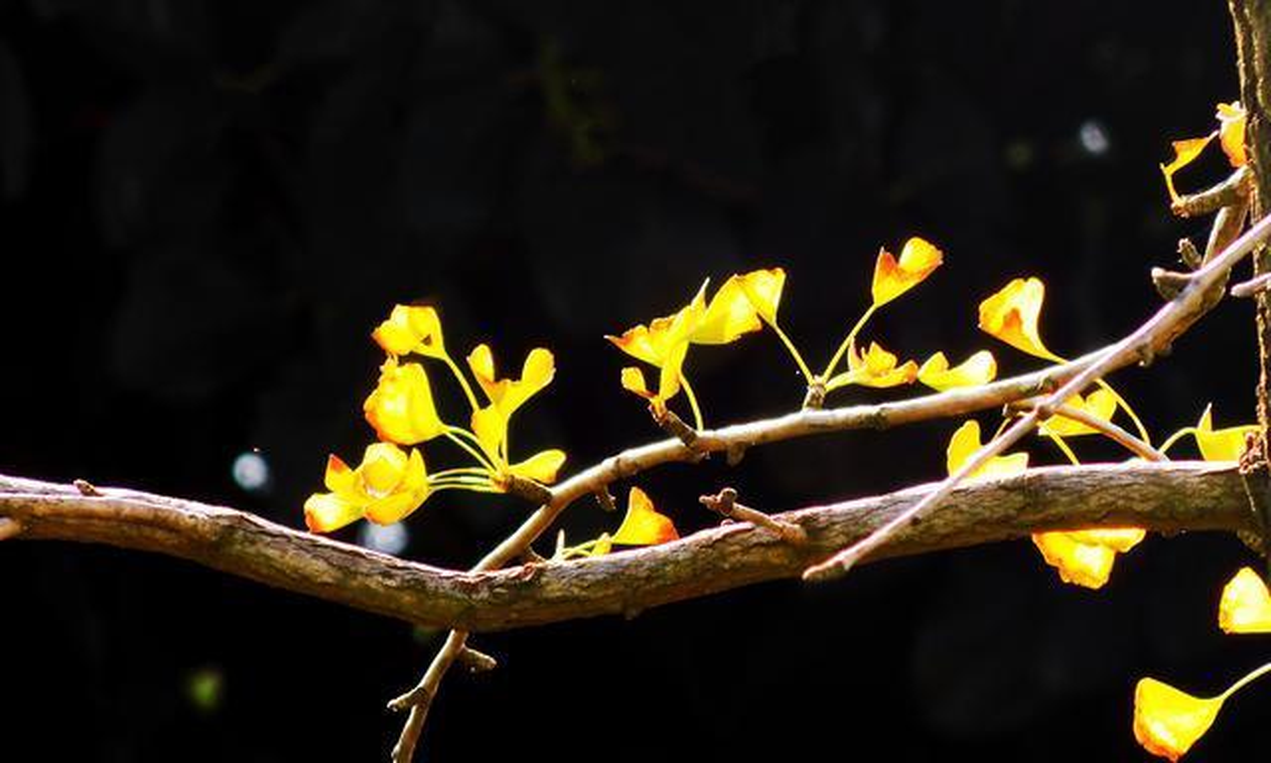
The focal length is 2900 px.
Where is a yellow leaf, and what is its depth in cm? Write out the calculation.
Pixel: (370, 489)
Opposite edges: (304, 513), (423, 467)
Size in pixels = √((423 − 304)² + (513 − 467)²) = 128 px
Actual size ≈ 5.7 cm
Depth = focal length × actual size ÷ size in pixels = 2900 × 5.7 ÷ 128 = 129.1 cm
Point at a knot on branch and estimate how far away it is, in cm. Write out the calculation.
Pixel: (753, 515)
Opposite edges: (704, 495), (807, 541)
Size in pixels = √((807 − 704)² + (541 − 495)²) = 113 px
Actual size ≈ 4.8 cm
Depth = focal length × actual size ÷ size in pixels = 2900 × 4.8 ÷ 113 = 123.2 cm
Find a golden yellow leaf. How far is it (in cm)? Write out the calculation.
Pixel: (1077, 559)
Opposite edges: (1033, 539), (1111, 575)
Size in pixels = √((1111 − 1033)² + (575 − 539)²) = 86 px
Actual size ≈ 4.0 cm
Depth = focal length × actual size ÷ size in pixels = 2900 × 4.0 ÷ 86 = 134.9 cm
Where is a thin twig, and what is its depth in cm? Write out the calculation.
Pixel: (1099, 428)
Opposite edges: (1011, 404), (1168, 457)
Size in pixels = √((1168 − 1011)² + (457 − 404)²) = 166 px
Actual size ≈ 7.4 cm
Depth = focal length × actual size ÷ size in pixels = 2900 × 7.4 ÷ 166 = 129.3 cm
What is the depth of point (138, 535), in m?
1.25
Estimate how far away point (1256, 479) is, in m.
1.28
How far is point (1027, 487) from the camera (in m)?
1.27
